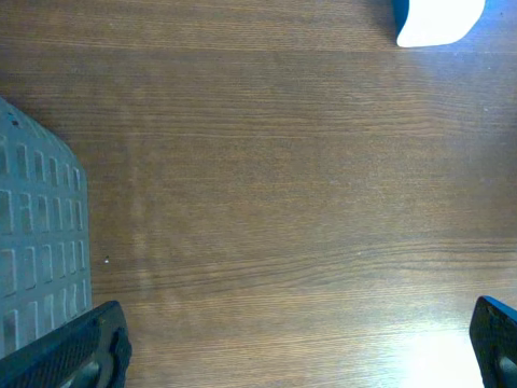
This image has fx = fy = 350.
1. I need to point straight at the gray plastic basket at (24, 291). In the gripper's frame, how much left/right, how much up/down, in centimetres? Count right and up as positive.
-18.2, -8.5
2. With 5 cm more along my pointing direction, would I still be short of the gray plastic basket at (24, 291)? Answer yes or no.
yes
